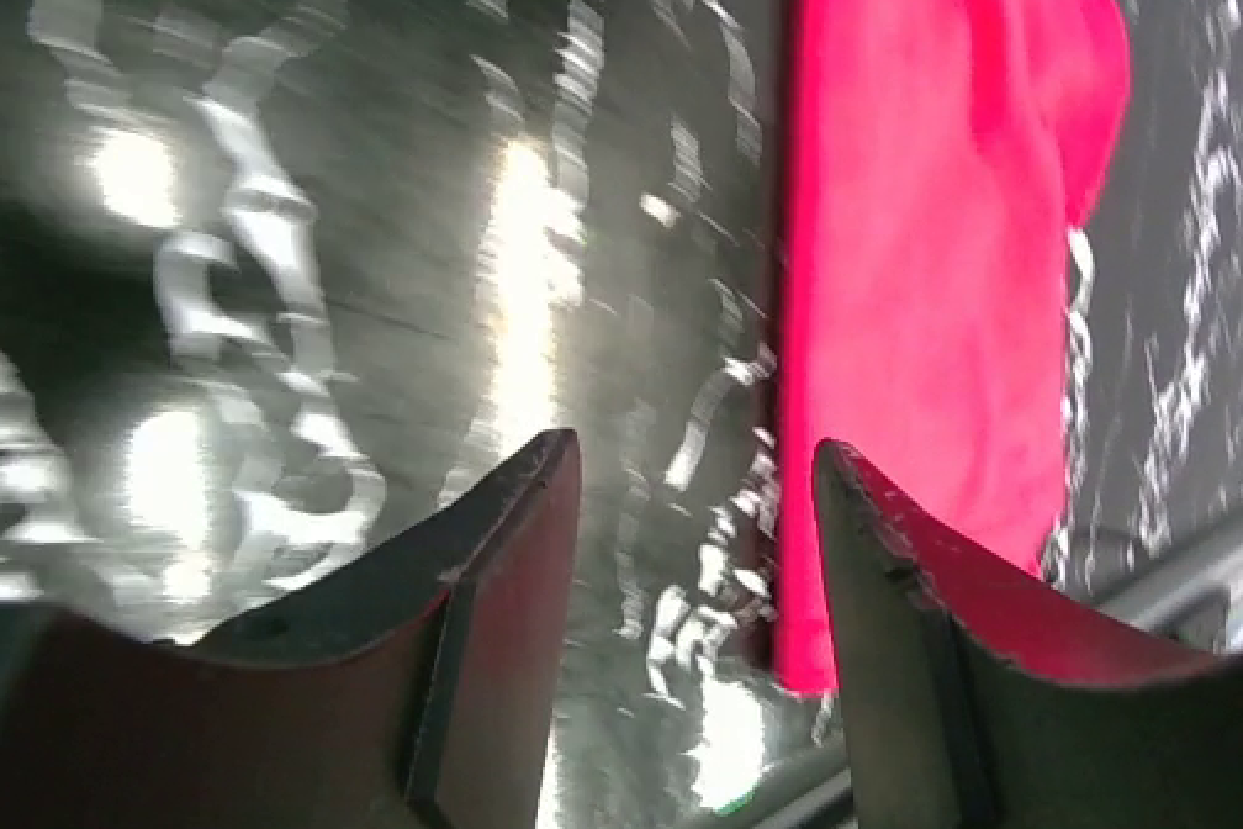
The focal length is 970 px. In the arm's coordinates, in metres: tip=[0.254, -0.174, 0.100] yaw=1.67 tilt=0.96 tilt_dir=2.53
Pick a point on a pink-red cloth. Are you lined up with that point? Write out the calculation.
Pink-red cloth: pixel (960, 67)
Spot straight below the gripper: (420, 366)
Gap right in the picture ≈ 0.184 m
Gap up in the picture ≈ 0.076 m
Picture right, in the arm's axes = (cos(yaw), sin(yaw)) = (cos(1.67), sin(1.67)) = (-0.099, 0.995)
Picture up, in the arm's axes = (-sin(yaw), cos(yaw)) = (-0.995, -0.099)
Move = gap right × picture right + gap up × picture up = 0.184 × (-0.099, 0.995) + 0.076 × (-0.995, -0.099) = (-0.094, 0.176) m
Target = tip + move = (0.254, -0.174) + (-0.094, 0.176) = (0.160, 0.002) m
Length of the move = √((-0.094)² + 0.176²) = 0.200 m
Lined up (within 0.02 m)? 0.200 ≥ 0.02, so no
